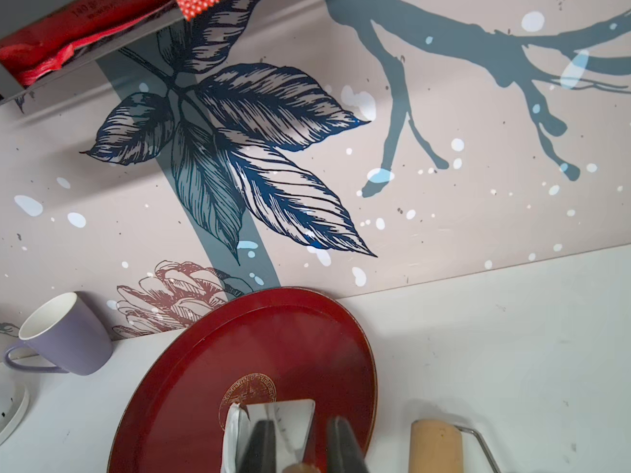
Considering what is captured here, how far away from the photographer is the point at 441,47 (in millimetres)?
323

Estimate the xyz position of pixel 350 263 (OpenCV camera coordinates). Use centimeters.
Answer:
(4.7, 3.5, 44.4)

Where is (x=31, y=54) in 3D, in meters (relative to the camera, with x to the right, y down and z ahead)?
(-0.154, -0.092, 0.172)

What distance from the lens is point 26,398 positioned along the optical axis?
1.509 feet

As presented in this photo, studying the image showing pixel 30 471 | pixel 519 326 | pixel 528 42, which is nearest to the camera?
pixel 528 42

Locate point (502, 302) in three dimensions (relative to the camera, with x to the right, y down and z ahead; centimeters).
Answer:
(21.1, 7.0, 37.2)

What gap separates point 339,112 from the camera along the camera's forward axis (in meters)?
0.355

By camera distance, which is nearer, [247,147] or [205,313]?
[247,147]

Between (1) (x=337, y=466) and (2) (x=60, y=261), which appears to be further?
(2) (x=60, y=261)

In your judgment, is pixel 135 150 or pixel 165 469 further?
pixel 135 150

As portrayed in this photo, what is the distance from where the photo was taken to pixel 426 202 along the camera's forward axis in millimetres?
402

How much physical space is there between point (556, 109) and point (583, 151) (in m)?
0.058

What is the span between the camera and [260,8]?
1.006ft

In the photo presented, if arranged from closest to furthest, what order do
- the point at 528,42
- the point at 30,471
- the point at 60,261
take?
1. the point at 528,42
2. the point at 30,471
3. the point at 60,261

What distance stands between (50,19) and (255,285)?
0.355 m

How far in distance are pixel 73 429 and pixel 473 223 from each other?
576mm

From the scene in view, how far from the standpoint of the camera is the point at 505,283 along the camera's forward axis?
0.392 meters

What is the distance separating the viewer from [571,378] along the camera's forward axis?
291 millimetres

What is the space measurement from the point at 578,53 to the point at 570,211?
0.160m

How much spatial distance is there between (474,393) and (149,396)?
0.377 m

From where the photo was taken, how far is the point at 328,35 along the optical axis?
1.044ft

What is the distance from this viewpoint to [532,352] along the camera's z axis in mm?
319

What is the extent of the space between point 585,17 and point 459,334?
0.982 feet
